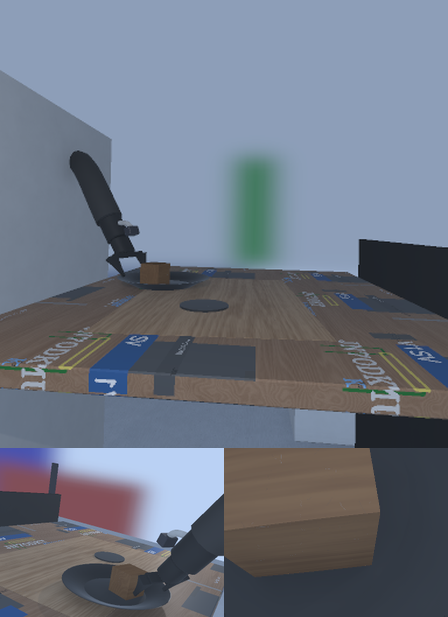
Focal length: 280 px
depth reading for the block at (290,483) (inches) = 3.3
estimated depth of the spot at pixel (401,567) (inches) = 5.1
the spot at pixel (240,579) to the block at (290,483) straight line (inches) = 2.8
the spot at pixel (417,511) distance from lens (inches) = 5.5
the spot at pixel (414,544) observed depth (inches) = 5.2
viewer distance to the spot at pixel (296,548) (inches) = 4.0
